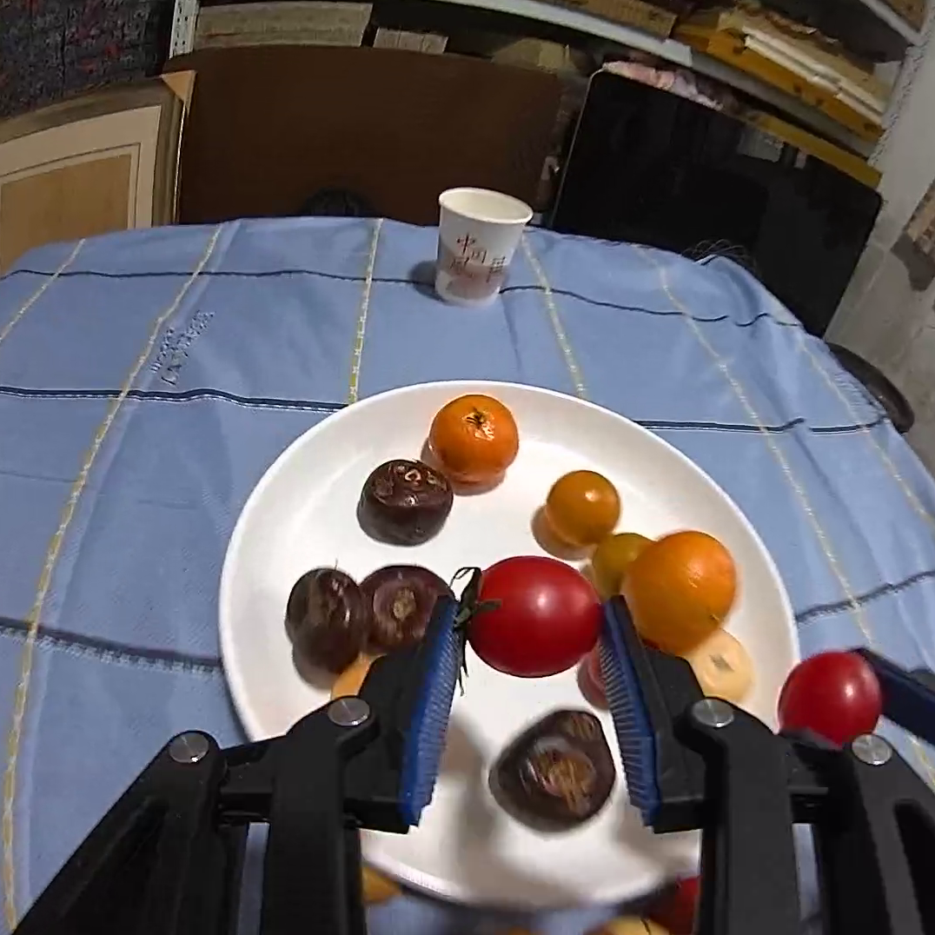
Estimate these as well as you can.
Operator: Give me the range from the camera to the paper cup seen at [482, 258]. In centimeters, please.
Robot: 37.8 cm
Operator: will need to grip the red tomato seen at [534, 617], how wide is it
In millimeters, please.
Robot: 30 mm
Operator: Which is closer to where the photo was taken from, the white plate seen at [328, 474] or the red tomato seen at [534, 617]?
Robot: the red tomato
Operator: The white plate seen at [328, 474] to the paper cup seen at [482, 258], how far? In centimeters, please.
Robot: 22.4 cm
